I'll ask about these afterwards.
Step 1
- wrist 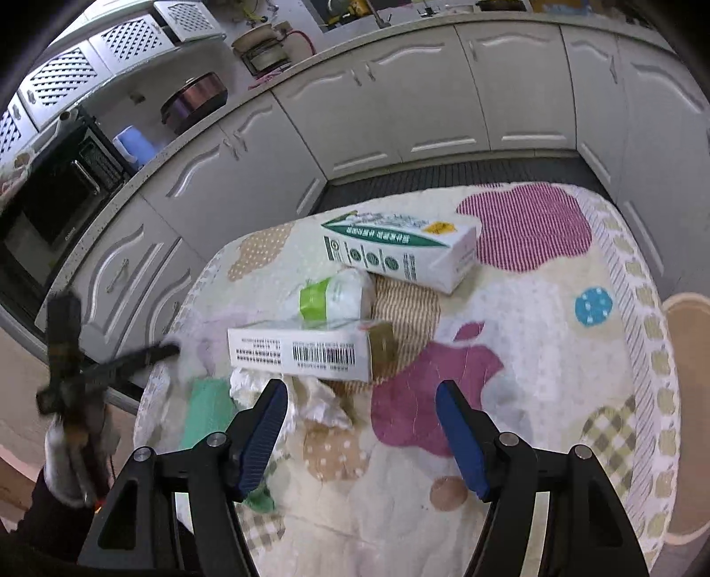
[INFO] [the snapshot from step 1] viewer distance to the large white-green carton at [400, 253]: 18cm
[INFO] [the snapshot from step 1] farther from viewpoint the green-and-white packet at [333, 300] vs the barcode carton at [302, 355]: The green-and-white packet
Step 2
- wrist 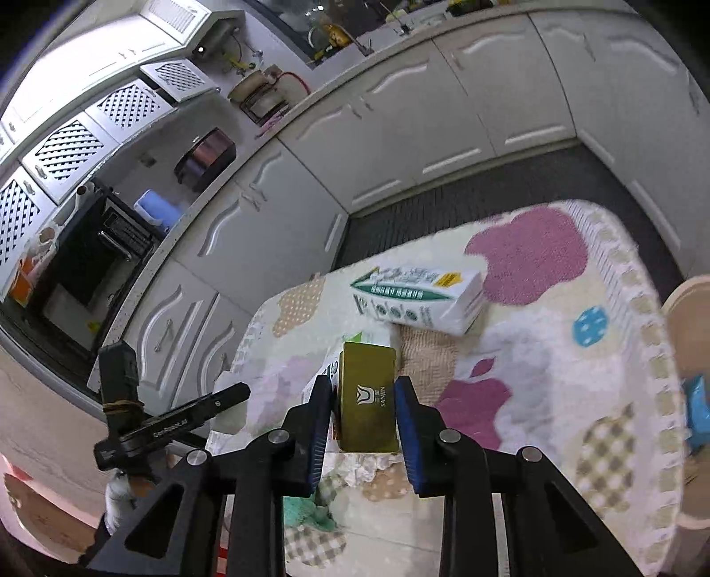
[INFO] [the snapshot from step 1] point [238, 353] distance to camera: 17cm
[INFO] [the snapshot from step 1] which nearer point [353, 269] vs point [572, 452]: Point [572, 452]
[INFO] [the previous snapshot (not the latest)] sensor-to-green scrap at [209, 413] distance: 19cm
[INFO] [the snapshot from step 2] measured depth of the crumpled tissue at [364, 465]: 19cm
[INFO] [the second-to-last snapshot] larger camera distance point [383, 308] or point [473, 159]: Point [473, 159]
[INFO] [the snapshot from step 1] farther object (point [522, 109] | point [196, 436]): Point [522, 109]
